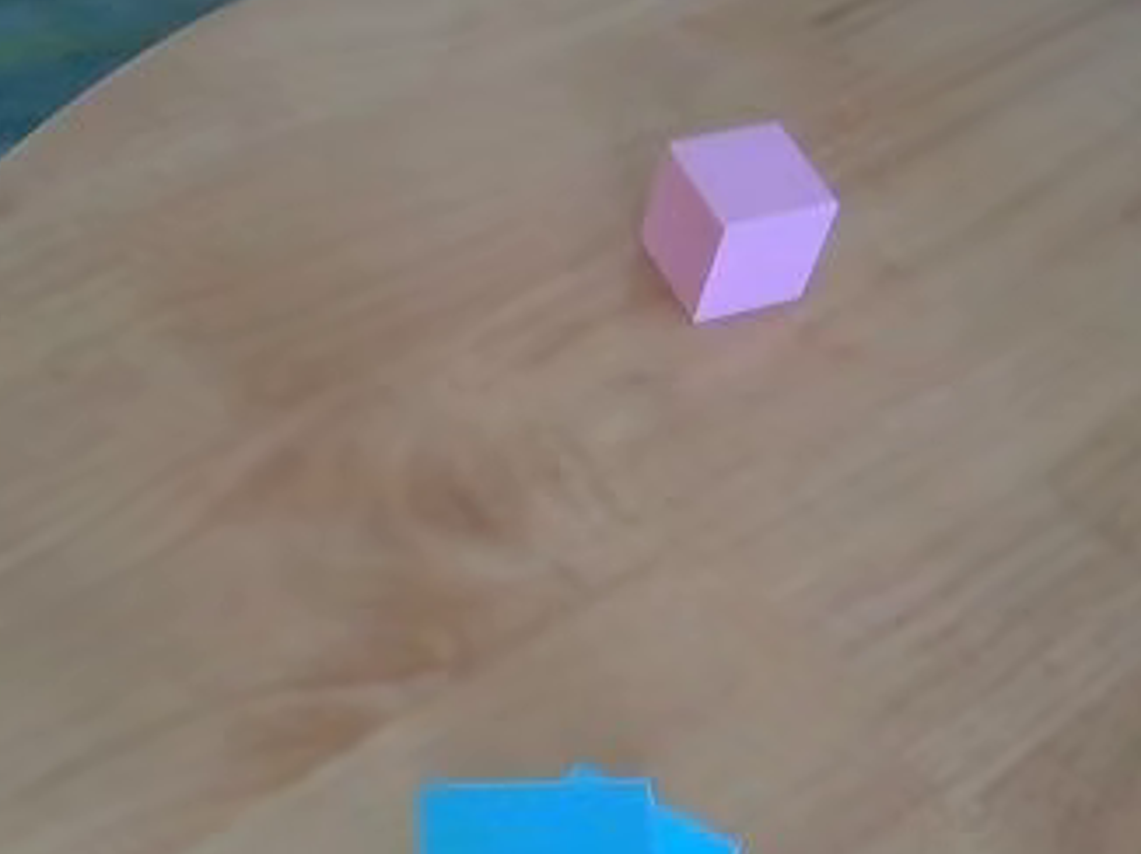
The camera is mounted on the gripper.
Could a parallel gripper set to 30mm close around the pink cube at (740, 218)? No
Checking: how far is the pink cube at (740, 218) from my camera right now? 12.0in
